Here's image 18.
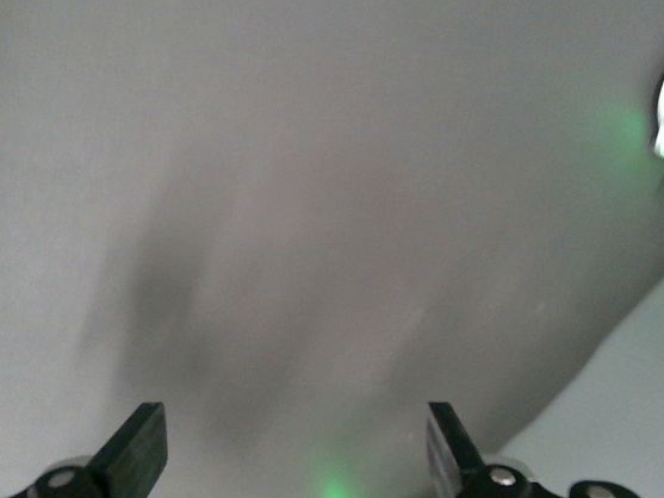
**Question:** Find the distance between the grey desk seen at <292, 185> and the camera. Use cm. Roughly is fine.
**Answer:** 54 cm

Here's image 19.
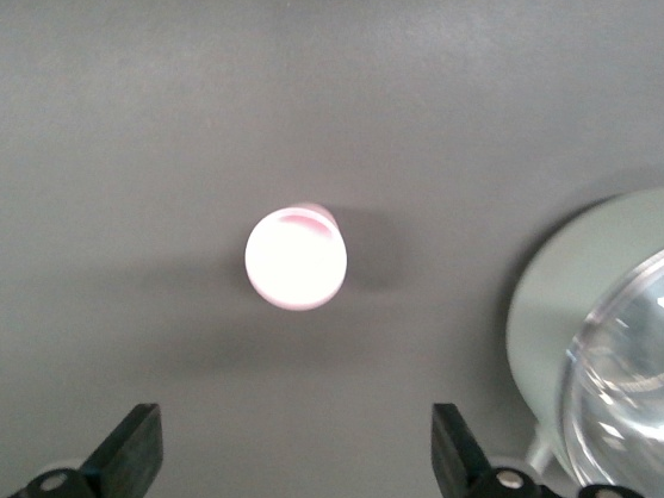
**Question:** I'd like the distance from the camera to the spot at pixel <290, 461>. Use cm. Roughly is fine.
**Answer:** 48 cm

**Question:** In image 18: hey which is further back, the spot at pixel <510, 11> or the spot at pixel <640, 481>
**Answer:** the spot at pixel <640, 481>

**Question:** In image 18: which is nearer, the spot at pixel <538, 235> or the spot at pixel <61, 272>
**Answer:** the spot at pixel <61, 272>

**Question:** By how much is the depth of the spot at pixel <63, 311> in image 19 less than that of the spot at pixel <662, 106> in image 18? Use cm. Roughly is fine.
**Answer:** 12 cm

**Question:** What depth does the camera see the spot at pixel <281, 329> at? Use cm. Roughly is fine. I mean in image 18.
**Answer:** 64 cm

